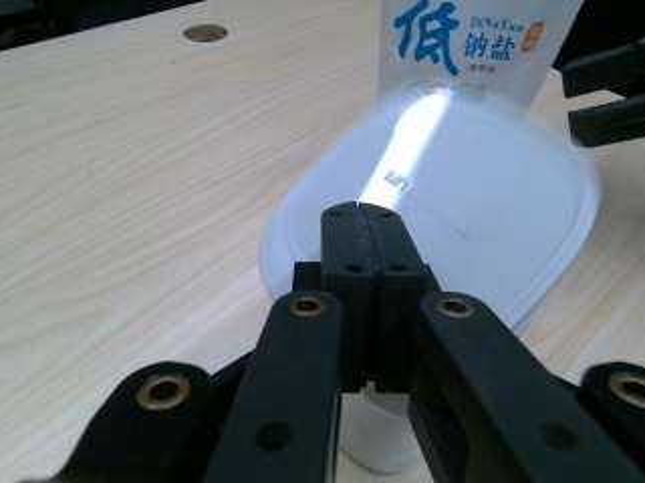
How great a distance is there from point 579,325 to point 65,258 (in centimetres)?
31.0

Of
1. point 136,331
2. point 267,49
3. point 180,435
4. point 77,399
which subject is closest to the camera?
point 180,435

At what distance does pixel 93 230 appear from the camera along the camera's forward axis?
284 mm

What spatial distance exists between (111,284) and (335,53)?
348 mm

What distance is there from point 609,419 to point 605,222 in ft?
1.026

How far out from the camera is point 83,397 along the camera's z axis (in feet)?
0.693

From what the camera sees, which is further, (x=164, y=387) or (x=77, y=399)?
(x=77, y=399)

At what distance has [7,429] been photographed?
20.0 cm

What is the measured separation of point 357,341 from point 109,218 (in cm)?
25.6

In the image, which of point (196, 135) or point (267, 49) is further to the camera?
point (267, 49)

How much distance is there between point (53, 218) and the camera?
289 mm

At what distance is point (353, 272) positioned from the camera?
0.084 metres

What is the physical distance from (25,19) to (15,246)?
1.756m

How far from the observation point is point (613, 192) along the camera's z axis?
0.339 m

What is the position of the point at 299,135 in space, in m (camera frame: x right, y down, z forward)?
(-0.019, -0.089, 0.368)

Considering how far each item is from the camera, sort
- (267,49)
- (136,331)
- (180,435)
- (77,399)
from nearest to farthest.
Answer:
(180,435) → (77,399) → (136,331) → (267,49)

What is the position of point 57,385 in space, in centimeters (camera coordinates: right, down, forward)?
(-13.0, 7.1, 21.4)

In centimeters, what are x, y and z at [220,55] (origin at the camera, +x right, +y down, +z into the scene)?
(-10.6, -19.6, 45.9)

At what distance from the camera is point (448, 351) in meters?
0.065

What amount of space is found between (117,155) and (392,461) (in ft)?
0.944

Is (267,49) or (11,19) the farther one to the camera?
(11,19)

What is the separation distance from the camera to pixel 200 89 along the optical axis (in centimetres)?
40.9

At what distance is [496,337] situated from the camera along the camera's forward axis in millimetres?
68
